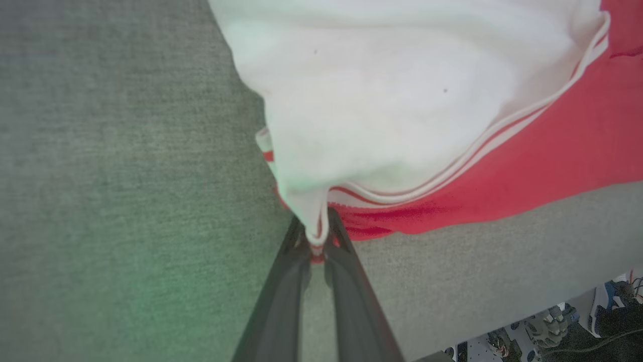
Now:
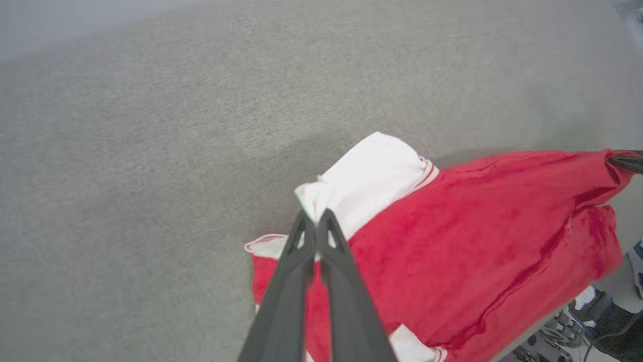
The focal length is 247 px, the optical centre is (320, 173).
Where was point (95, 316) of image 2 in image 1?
out of view
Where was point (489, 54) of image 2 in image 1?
out of view
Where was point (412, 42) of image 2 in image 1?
out of view
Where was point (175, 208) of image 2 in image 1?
out of view
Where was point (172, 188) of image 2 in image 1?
out of view
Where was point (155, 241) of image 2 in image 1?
out of view
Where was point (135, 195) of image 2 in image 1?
out of view
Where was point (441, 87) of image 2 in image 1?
out of view
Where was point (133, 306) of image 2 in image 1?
out of view
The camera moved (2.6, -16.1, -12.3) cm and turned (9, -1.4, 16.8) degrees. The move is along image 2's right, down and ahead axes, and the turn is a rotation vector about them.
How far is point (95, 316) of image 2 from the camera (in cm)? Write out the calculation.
In image 1: out of view, so can't triangulate
Depth by eye ≈ 18.6 cm
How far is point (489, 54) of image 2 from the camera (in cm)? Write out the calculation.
In image 1: out of view, so can't triangulate
Depth by eye ≈ 30.4 cm
